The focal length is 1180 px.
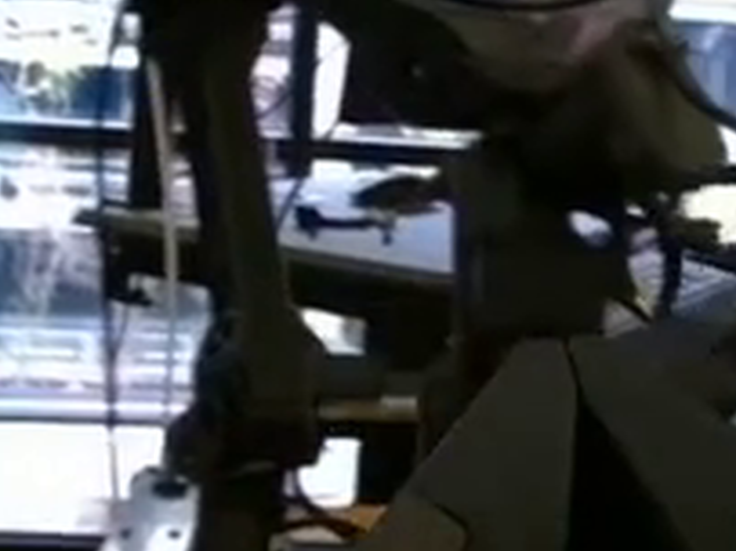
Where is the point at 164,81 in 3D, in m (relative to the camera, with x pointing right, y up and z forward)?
(-0.127, 0.123, 0.745)

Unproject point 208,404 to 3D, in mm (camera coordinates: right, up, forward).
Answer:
(-93, -75, 714)

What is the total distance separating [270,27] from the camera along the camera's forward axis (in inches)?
29.10

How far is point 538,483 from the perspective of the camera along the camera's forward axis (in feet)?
0.249

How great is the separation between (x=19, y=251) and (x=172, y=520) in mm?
2691

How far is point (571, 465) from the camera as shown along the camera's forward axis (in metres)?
0.079

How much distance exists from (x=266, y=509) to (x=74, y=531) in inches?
5.65

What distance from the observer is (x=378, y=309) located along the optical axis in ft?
3.514

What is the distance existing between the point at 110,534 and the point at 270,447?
5.76 inches

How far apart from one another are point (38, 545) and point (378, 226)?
547 millimetres

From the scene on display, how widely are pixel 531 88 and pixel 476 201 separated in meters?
0.058

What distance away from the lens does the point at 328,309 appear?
1.101m

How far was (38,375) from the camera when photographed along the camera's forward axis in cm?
340.7

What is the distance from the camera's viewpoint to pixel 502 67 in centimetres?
53.3

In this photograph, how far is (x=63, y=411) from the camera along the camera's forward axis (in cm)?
342.3

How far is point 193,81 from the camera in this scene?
2.378 ft

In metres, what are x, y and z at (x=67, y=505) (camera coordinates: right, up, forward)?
(-0.201, -0.153, 0.820)

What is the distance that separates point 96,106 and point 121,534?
2.647m
